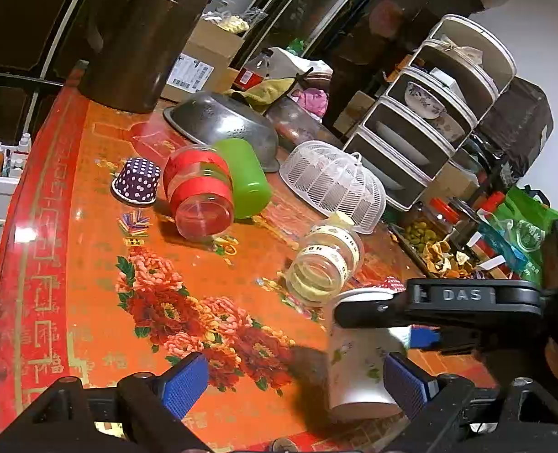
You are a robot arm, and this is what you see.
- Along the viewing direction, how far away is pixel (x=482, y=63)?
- 0.601 metres
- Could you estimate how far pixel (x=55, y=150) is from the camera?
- 0.303 metres
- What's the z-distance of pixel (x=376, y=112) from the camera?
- 0.765 metres
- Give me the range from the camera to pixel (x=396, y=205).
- 0.770 metres
